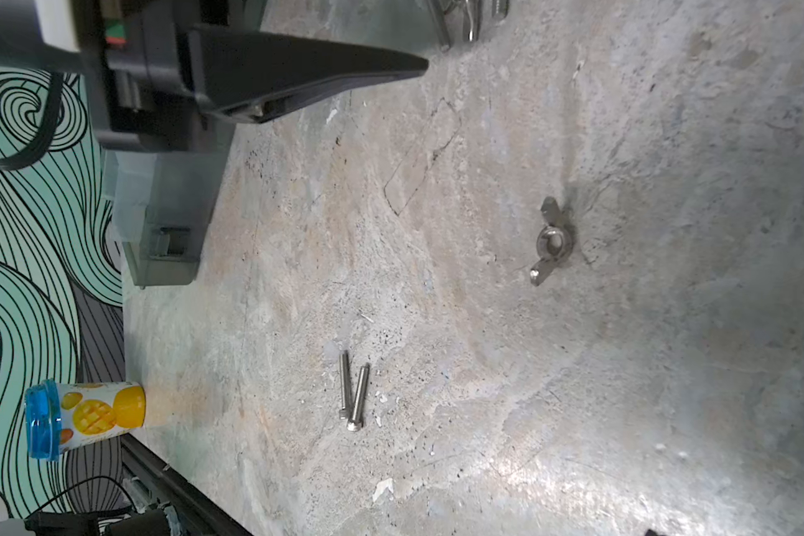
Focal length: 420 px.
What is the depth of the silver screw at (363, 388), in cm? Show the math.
Physical size ≈ 3.6 cm
Opposite edges: (353, 431), (369, 365)
Apparent size = √((369 − 353)² + (431 − 365)²) = 68 px
Distance = focal length × physical size / apparent size = 420 × 3.6 / 68 = 22.2 cm
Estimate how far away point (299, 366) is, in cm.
28.7
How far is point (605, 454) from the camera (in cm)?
14.6
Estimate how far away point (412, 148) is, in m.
0.204
